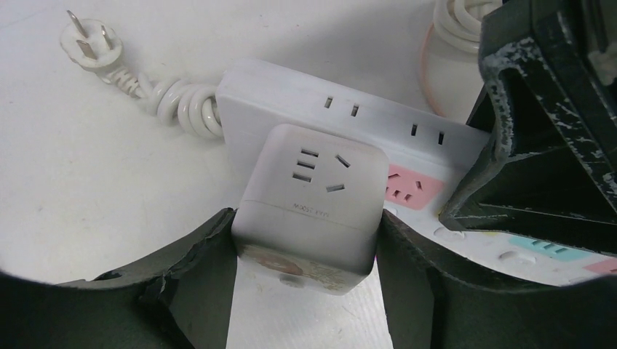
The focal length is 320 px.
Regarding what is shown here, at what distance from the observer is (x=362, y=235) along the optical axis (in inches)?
5.18

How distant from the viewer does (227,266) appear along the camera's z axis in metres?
0.120

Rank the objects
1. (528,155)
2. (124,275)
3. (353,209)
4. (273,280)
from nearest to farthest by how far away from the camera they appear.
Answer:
(124,275) < (528,155) < (353,209) < (273,280)

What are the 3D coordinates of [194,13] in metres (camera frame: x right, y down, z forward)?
(-0.102, -0.142, 0.270)

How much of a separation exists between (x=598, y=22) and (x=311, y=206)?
0.339 ft

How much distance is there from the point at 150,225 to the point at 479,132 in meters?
0.243

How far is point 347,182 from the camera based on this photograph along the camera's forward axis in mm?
140

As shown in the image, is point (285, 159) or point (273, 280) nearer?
point (285, 159)

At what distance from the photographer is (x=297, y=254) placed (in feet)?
0.424

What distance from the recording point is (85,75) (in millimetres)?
274

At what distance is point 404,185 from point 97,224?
0.246m

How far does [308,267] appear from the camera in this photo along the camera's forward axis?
5.43 inches

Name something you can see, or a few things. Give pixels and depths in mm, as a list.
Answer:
- long white power strip (378, 116): 156 mm
- white cube adapter plug (313, 196): 136 mm
- loose plug (91, 47): 250 mm

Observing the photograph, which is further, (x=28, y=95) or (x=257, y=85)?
(x=28, y=95)

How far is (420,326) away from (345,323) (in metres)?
0.161

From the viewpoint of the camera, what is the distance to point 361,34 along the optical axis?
0.829ft

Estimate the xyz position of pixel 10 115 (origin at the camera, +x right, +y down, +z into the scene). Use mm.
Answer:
(-271, -56, 279)

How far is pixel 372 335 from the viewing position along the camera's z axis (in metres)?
0.228
